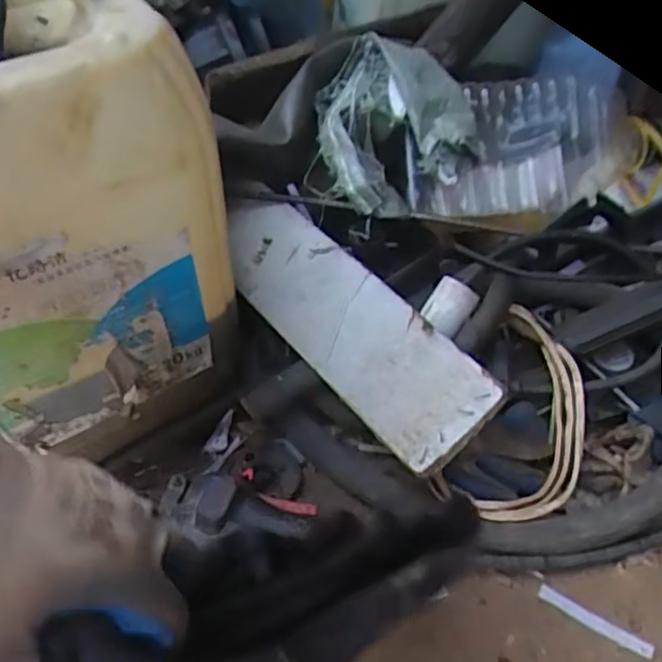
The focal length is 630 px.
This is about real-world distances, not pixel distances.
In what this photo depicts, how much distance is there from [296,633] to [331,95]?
470mm

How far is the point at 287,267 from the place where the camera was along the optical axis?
1.928ft

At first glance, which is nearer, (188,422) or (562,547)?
(562,547)

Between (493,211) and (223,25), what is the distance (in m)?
0.358

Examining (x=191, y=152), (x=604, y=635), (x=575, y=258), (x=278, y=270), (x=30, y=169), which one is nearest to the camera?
(x=30, y=169)

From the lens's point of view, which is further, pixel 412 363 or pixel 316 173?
pixel 316 173

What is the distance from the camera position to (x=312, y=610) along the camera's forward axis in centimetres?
35.5

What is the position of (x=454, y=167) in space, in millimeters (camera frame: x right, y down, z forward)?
(118, -157, 603)

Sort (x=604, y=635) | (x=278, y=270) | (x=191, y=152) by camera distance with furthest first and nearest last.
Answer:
(x=278, y=270) > (x=604, y=635) > (x=191, y=152)

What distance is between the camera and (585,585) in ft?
1.679

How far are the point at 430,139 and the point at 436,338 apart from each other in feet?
0.657

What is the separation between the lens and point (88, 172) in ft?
1.280

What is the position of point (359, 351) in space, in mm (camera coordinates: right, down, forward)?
(25, 18, 541)

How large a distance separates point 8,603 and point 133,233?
262 mm

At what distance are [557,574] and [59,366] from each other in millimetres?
431

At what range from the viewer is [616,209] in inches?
25.87

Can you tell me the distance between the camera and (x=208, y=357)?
56.8 centimetres

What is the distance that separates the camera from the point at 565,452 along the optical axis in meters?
0.548

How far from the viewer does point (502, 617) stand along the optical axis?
501 millimetres

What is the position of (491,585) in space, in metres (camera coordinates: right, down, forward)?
(0.131, 0.208, 0.515)

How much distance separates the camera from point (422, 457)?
0.493 metres

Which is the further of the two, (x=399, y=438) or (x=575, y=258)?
(x=575, y=258)

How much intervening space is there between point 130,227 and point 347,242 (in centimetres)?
23.9
